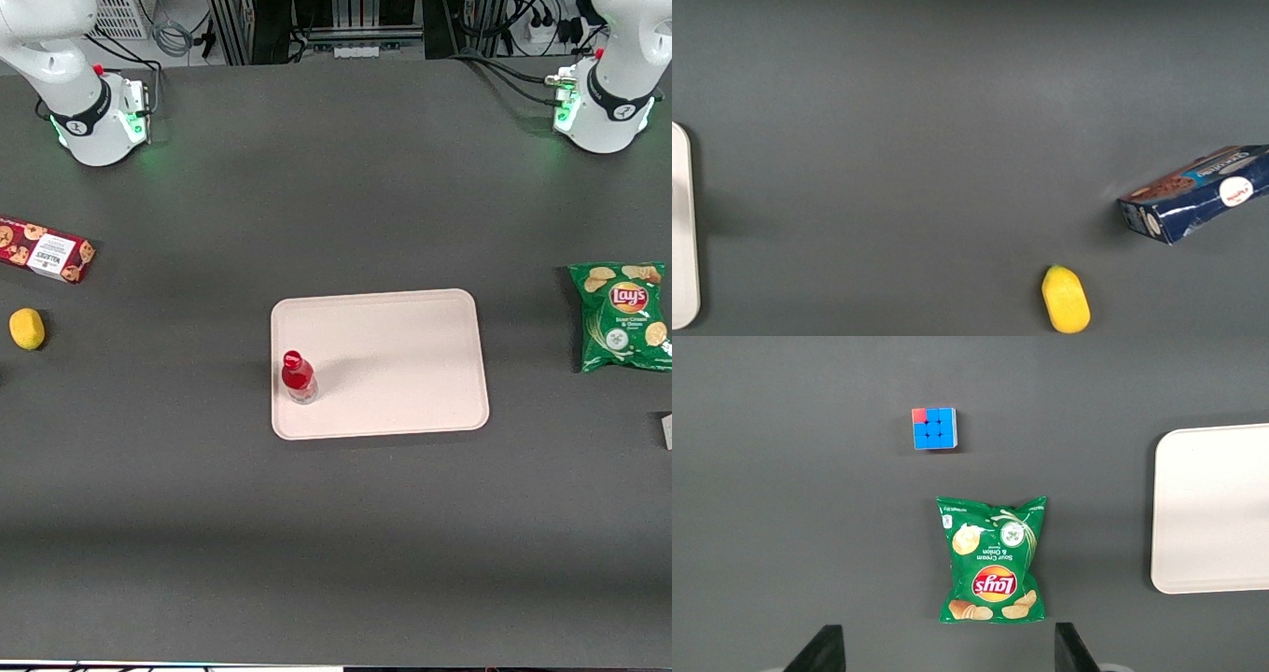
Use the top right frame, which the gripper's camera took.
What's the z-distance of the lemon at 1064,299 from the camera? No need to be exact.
About 52 centimeters.
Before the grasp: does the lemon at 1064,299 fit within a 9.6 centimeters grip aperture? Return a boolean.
True
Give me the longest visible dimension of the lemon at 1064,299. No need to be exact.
About 8 centimeters.
